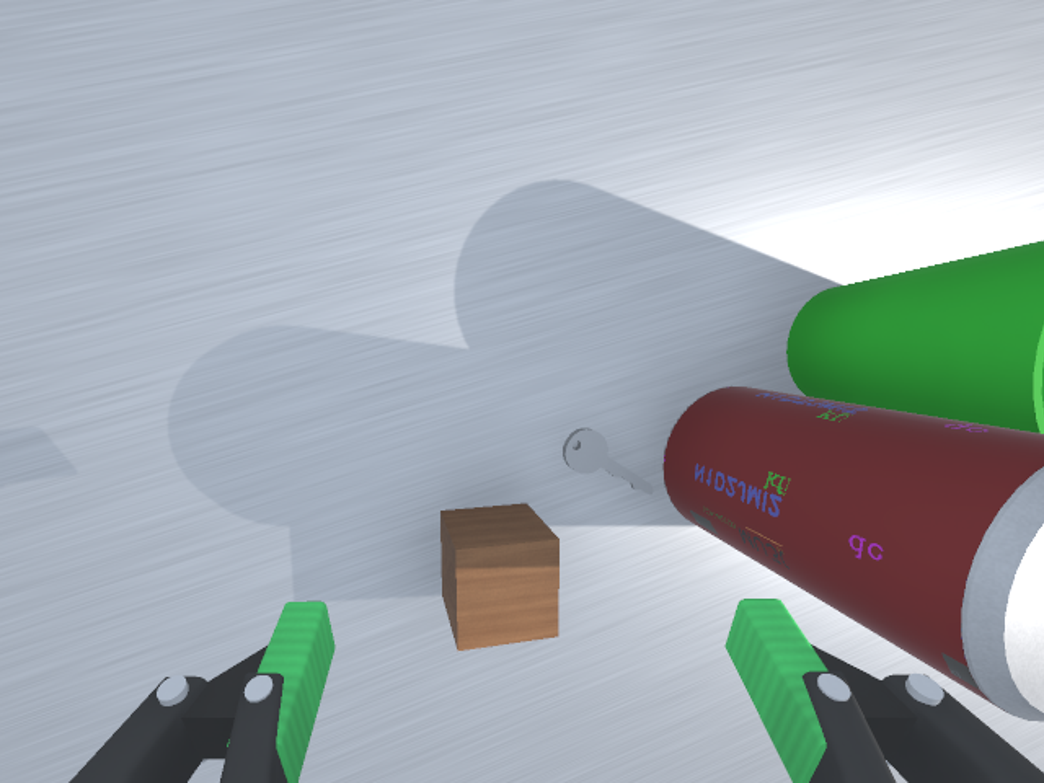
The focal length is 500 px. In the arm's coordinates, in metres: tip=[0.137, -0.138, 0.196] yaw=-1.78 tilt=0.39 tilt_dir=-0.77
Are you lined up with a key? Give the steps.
Key: pixel (596, 457)
Where the gripper would land: (451, 481)
Gap right in the picture ≈ 0.062 m
Gap up in the picture ≈ 0.007 m
Picture right, in the arm's axes = (cos(yaw), sin(yaw)) = (cos(-1.78), sin(-1.78)) = (-0.208, -0.978)
Picture up, in the arm's axes = (-sin(yaw), cos(yaw)) = (0.978, -0.208)
Move = gap right · picture right + gap up · picture up = 0.062 · (-0.208, -0.978) + 0.007 · (0.978, -0.208) = (-0.006, -0.062) m
Goal = tip + move = (0.137, -0.138) + (-0.006, -0.062) = (0.131, -0.200) m
Distance to move = √((-0.006)² + (-0.062)²) = 0.062 m
Lined up (within 0.02 m)? 0.062 ≥ 0.02, so no
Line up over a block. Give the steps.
Block: pixel (499, 576)
Where the gripper would land: (451, 481)
Gap right in the picture ≈ 0.010 m
Gap up in the picture ≈ -0.023 m
Picture right, in the arm's axes = (cos(yaw), sin(yaw)) = (cos(-1.78), sin(-1.78)) = (-0.208, -0.978)
Picture up, in the arm's axes = (-sin(yaw), cos(yaw)) = (0.978, -0.208)
Move = gap right · picture right + gap up · picture up = 0.010 · (-0.208, -0.978) + (-0.023) · (0.978, -0.208) = (-0.025, -0.005) m
Goal = tip + move = (0.137, -0.138) + (-0.025, -0.005) = (0.112, -0.143) m
Distance to move = √((-0.025)² + (-0.005)²) = 0.025 m
Lined up before the move (within 0.02 m)? 0.025 ≥ 0.02, so no
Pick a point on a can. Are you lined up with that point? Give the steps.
Can: pixel (942, 537)
Where the gripper would land: (451, 481)
Gap right in the picture ≈ 0.094 m
Gap up in the picture ≈ 0.014 m (as if seen from straight overhead; perspective puts the point's pixel below the landing spot)
Picture right, in the arm's axes = (cos(yaw), sin(yaw)) = (cos(-1.78), sin(-1.78)) = (-0.208, -0.978)
Picture up, in the arm's axes = (-sin(yaw), cos(yaw)) = (0.978, -0.208)
Move = gap right · picture right + gap up · picture up = 0.094 · (-0.208, -0.978) + 0.014 · (0.978, -0.208) = (-0.006, -0.095) m
Goal = tip + move = (0.137, -0.138) + (-0.006, -0.095) = (0.131, -0.233) m
Distance to move = √((-0.006)² + (-0.095)²) = 0.095 m
Lined up (within 0.02 m)? 0.095 ≥ 0.02, so no
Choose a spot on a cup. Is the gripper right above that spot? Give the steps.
Cup: pixel (999, 336)
Where the gripper would land: (451, 481)
Gap right in the picture ≈ 0.145 m
Gap up in the picture ≈ 0.057 m
Picture right, in the arm's axes = (cos(yaw), sin(yaw)) = (cos(-1.78), sin(-1.78)) = (-0.208, -0.978)
Picture up, in the arm's axes = (-sin(yaw), cos(yaw)) = (0.978, -0.208)
Move = gap right · picture right + gap up · picture up = 0.145 · (-0.208, -0.978) + 0.057 · (0.978, -0.208) = (0.026, -0.154) m
Goal = tip + move = (0.137, -0.138) + (0.026, -0.154) = (0.163, -0.292) m
Distance to move = √(0.026² + (-0.154)²) = 0.156 m
Lined up (within 0.02 m)? 0.156 ≥ 0.02, so no
